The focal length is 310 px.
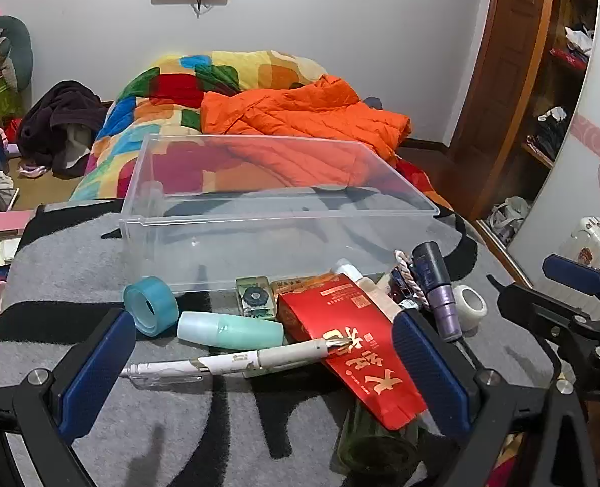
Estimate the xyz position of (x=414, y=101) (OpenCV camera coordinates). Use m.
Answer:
(0.899, -1.050, 2.068)

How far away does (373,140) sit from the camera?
0.625 metres

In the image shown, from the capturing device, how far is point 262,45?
1.509 meters

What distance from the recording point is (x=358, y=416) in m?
0.148

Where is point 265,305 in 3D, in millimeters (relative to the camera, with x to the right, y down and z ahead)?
(-25, 46, 225)

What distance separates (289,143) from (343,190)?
4.30 inches

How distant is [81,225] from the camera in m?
0.261

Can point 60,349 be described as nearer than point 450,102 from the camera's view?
Yes

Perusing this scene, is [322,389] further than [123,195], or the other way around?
[123,195]

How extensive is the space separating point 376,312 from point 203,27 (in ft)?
5.747

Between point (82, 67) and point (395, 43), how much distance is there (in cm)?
197.0

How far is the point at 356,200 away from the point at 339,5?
1709mm

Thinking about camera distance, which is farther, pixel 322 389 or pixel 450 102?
pixel 450 102

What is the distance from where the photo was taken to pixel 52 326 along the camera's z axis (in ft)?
0.542

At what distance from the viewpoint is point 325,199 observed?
0.391 m

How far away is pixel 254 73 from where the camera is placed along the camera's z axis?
0.859 meters

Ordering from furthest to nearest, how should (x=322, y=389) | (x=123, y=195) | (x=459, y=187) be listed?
(x=459, y=187)
(x=123, y=195)
(x=322, y=389)

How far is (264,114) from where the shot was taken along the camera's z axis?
24.81 inches

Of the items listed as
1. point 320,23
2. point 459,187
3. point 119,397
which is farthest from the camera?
point 459,187

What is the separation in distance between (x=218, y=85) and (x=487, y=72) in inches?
82.74

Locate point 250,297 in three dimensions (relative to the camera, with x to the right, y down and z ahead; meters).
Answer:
(-0.036, 0.040, 0.226)

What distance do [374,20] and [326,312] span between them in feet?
6.654

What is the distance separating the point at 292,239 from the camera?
8.89 inches
